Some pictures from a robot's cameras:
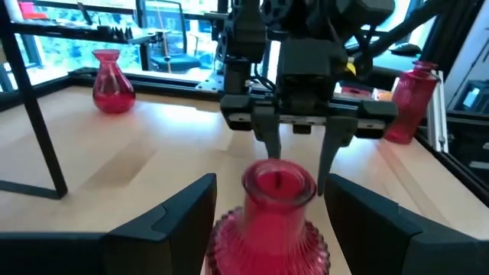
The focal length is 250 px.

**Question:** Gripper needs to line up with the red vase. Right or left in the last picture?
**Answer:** Left

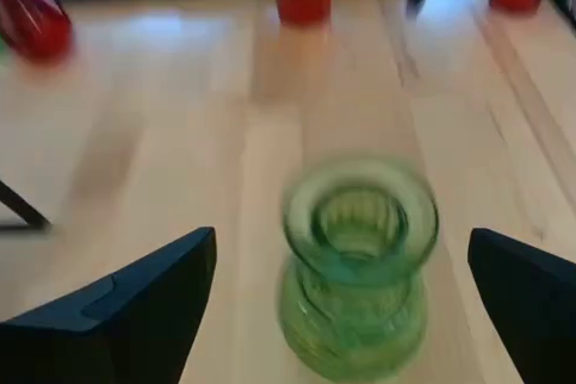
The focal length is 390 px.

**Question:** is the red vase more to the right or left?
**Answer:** Left

